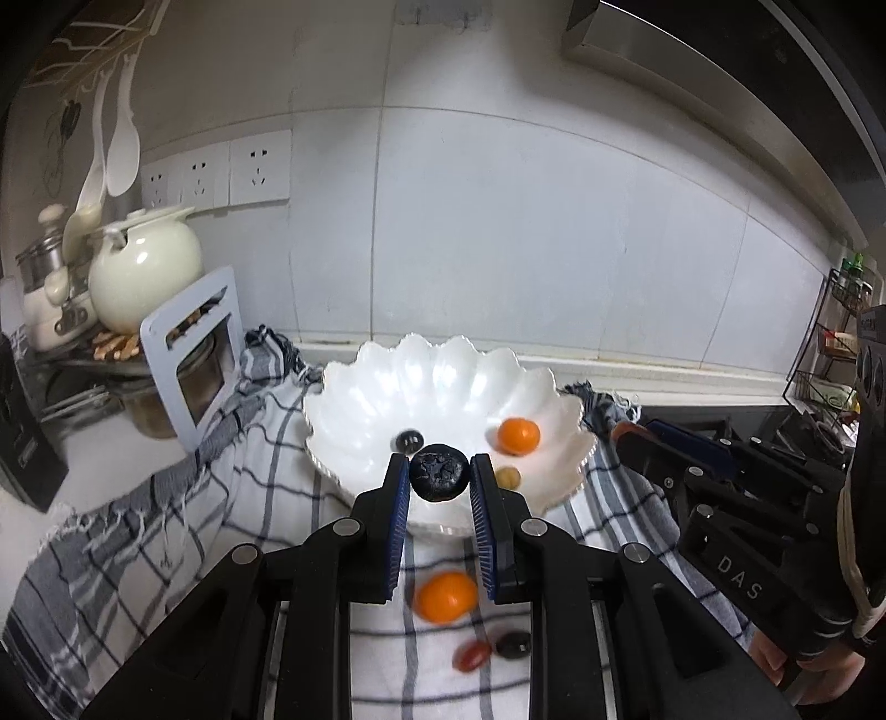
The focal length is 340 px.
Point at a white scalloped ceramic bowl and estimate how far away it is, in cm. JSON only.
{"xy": [450, 391], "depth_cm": 42.8}
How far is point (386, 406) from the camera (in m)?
0.391
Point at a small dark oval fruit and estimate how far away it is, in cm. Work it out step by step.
Pixel: (438, 468)
Opposite edges: (439, 443), (439, 501)
Size in pixels = 501 - 443 = 58 px
Real size: about 2.1 cm
Depth = focal length * real size / size in pixels = 340 * 2.1 / 58 = 12.3 cm
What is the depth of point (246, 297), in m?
0.410
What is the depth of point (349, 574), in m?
0.065
